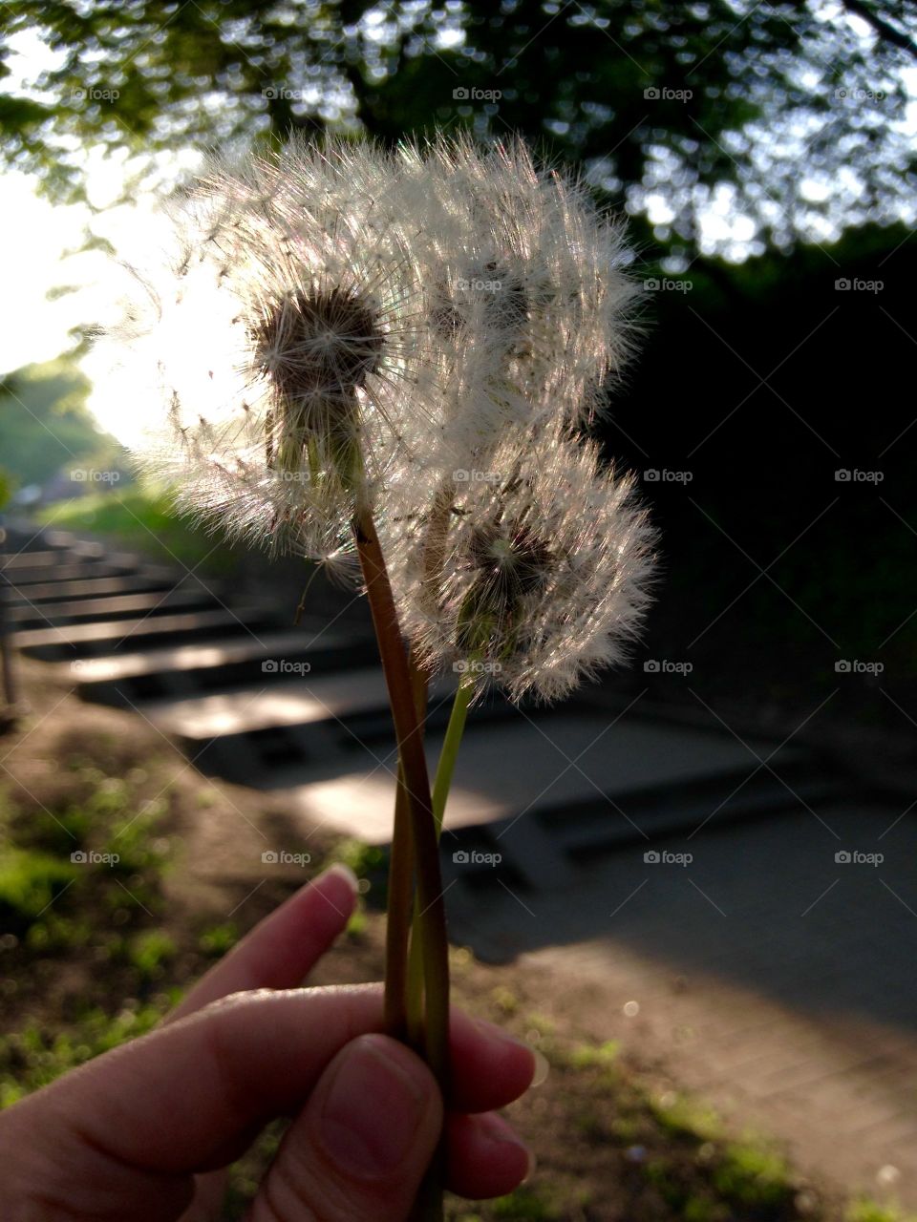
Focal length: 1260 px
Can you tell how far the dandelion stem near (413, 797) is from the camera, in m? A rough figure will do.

Around 0.16 meters

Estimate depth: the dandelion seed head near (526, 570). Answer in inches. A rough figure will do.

Around 6 inches

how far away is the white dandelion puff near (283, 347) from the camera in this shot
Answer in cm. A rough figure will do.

Around 15 centimeters

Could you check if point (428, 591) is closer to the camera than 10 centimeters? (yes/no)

No

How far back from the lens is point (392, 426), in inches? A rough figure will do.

Around 6 inches

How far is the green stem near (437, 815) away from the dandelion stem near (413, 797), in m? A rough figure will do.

Around 0.01 meters

